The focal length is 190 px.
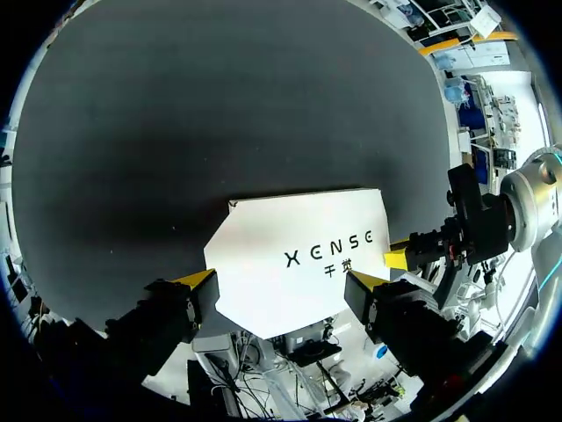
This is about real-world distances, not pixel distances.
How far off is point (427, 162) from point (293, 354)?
1135mm

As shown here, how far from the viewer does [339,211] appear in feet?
0.689

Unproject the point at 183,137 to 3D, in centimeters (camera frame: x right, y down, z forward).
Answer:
(-10.9, -7.6, 17.4)

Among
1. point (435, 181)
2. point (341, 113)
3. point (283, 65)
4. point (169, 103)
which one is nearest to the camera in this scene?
point (169, 103)

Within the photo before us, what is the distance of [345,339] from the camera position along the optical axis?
157.2 centimetres

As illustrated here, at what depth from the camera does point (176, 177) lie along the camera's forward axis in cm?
17.8

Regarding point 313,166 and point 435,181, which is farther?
point 435,181

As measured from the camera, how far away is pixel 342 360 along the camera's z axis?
166.9 centimetres

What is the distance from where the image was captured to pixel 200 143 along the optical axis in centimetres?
18.2

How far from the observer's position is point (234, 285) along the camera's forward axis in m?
0.167

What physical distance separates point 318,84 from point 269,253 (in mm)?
232

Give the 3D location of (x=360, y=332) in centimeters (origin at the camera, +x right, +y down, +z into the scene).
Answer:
(90.9, 147.4, 165.5)

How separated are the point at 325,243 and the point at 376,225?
8.8 cm

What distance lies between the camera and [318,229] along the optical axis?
7.85 inches

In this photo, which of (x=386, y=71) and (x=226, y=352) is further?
(x=226, y=352)

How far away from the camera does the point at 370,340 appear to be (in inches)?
65.92

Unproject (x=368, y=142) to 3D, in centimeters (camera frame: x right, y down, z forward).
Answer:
(13.8, -10.2, 26.4)

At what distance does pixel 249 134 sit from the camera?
0.200m

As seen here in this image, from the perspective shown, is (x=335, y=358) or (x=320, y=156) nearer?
(x=320, y=156)

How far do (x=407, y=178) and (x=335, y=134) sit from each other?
20.3cm

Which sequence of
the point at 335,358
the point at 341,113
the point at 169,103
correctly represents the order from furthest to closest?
the point at 335,358, the point at 341,113, the point at 169,103

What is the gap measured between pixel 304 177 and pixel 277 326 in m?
0.184

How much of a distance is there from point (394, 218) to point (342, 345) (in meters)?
2.039
